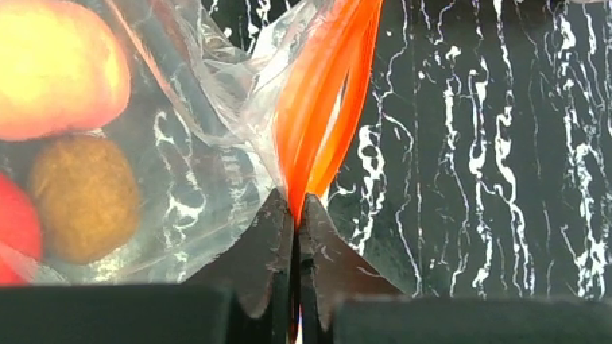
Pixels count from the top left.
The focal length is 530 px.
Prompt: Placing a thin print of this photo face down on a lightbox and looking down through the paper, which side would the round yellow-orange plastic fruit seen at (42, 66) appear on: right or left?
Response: right

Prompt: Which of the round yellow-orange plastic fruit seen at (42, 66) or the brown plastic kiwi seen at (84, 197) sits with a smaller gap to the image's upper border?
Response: the round yellow-orange plastic fruit

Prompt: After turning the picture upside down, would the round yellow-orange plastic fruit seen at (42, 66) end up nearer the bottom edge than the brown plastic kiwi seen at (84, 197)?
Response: yes

